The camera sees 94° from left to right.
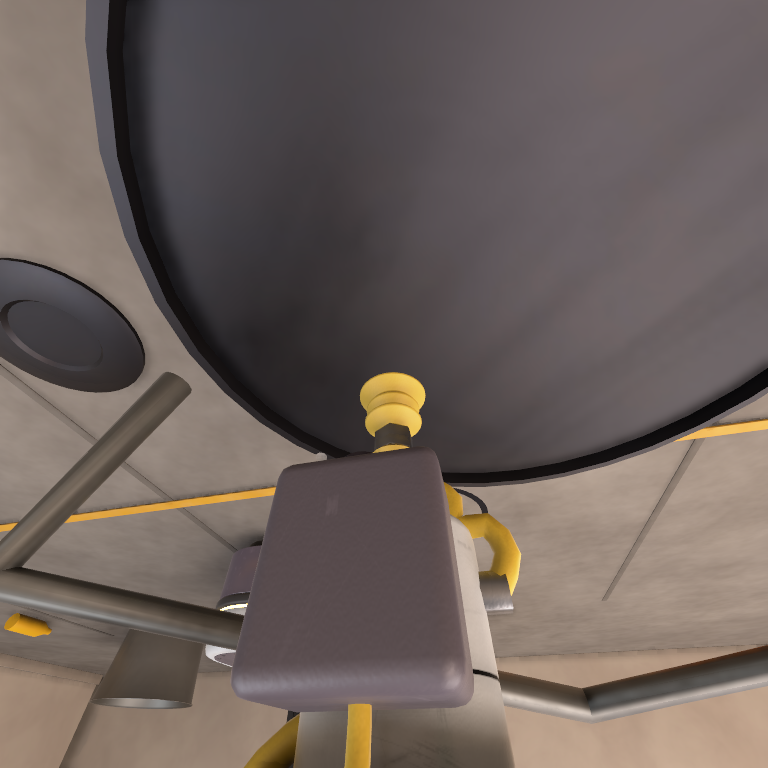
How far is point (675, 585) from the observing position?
121.8 centimetres

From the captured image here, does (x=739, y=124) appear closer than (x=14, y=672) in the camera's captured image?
Yes

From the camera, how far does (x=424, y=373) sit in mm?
226

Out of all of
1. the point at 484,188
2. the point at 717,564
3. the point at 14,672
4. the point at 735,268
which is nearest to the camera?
the point at 484,188

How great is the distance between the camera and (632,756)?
1.669 m

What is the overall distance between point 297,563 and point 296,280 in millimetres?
154

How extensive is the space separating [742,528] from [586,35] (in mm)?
1277

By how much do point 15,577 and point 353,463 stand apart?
5.45 inches

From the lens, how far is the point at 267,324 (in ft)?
0.656

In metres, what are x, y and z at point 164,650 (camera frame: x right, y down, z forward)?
(-0.895, 1.086, 1.446)

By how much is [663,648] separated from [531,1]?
9.062 ft

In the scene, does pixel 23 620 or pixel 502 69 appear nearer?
pixel 502 69

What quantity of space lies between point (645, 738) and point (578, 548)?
1578mm

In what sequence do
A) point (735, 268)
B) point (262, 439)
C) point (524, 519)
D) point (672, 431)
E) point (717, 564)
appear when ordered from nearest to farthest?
point (735, 268), point (672, 431), point (262, 439), point (524, 519), point (717, 564)

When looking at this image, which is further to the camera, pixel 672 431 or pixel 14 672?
pixel 14 672

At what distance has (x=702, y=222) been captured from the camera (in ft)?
0.535

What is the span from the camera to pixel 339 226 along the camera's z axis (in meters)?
0.164

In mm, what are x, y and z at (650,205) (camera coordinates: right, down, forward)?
(119, -79, 158)

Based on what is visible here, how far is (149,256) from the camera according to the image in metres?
0.165

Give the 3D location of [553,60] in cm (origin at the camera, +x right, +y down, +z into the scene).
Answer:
(6.0, -11.4, 12.5)

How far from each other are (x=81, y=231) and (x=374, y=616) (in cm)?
53.3

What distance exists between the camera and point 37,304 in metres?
0.459

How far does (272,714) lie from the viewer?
6.876 ft
